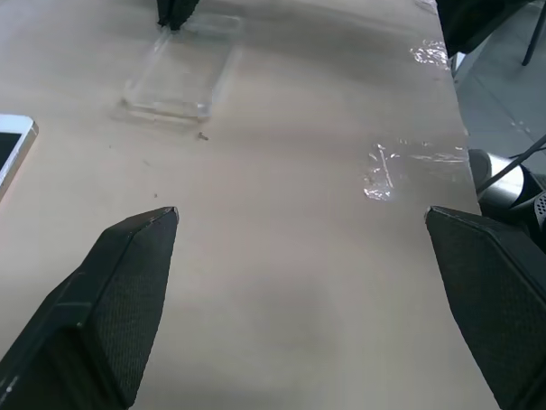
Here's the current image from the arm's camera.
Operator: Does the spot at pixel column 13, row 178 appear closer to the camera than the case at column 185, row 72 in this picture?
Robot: Yes.
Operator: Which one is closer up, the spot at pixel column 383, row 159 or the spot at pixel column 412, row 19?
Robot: It's the spot at pixel column 383, row 159.
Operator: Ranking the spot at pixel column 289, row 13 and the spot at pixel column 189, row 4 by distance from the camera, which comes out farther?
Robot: The spot at pixel column 289, row 13 sits farther back.
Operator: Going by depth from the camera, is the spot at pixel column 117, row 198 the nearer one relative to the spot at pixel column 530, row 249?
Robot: No.
